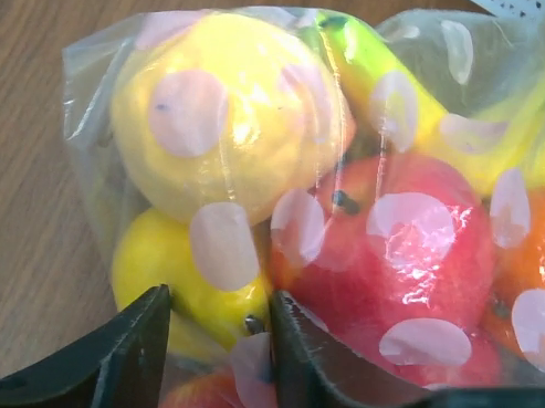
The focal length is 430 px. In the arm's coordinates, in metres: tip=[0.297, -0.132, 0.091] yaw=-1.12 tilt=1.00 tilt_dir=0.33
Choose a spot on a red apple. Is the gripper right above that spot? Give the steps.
Red apple: pixel (385, 251)
Going straight down, the gripper lands at: (219, 299)
Gap right in the image ≈ 0.048 m
Gap up in the image ≈ 0.016 m
Image right, in the arm's axes = (cos(yaw), sin(yaw)) = (cos(-1.12), sin(-1.12)) = (0.436, -0.900)
Image up, in the arm's axes = (-sin(yaw), cos(yaw)) = (0.900, 0.436)
Move = gap right · image right + gap up · image up = 0.048 · (0.436, -0.900) + 0.016 · (0.900, 0.436) = (0.035, -0.036) m
New position = tip + move = (0.297, -0.132) + (0.035, -0.036) = (0.332, -0.168) m
Length of the move = √(0.035² + (-0.036)²) = 0.050 m
Lined up (within 0.02 m)? 0.050 ≥ 0.02, so no
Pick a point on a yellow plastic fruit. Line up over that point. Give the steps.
Yellow plastic fruit: pixel (230, 113)
Going straight down, the gripper lands at: (219, 299)
Gap right in the image ≈ -0.002 m
Gap up in the image ≈ 0.056 m
Image right, in the arm's axes = (cos(yaw), sin(yaw)) = (cos(-1.12), sin(-1.12)) = (0.436, -0.900)
Image up, in the arm's axes = (-sin(yaw), cos(yaw)) = (0.900, 0.436)
Move = gap right · image right + gap up · image up = -0.002 · (0.436, -0.900) + 0.056 · (0.900, 0.436) = (0.050, 0.026) m
New position = tip + move = (0.297, -0.132) + (0.050, 0.026) = (0.347, -0.106) m
Length of the move = √(0.050² + 0.026²) = 0.056 m
Lined up before the move (within 0.02 m)? 0.056 ≥ 0.02, so no
